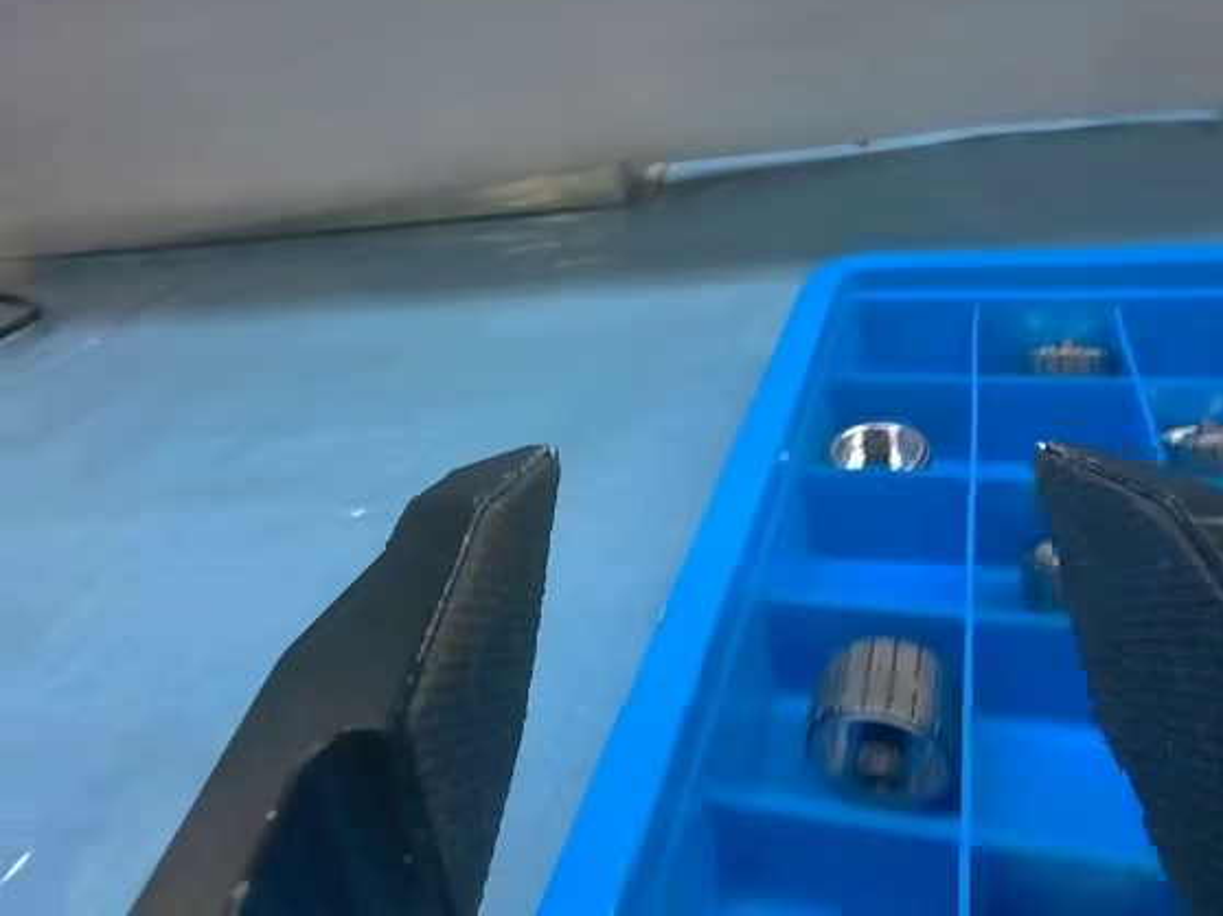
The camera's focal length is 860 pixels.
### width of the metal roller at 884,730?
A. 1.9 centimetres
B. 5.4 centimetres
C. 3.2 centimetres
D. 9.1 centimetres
C

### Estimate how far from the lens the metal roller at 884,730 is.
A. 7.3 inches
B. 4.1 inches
A

